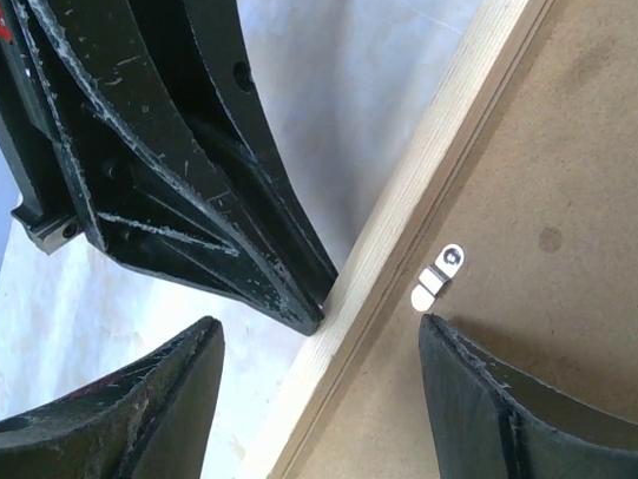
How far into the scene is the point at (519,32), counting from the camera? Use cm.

13.4

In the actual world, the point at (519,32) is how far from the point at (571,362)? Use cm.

8.6

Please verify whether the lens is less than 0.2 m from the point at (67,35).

Yep

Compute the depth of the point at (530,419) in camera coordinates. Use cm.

7.5

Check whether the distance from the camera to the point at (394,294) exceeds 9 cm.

Yep

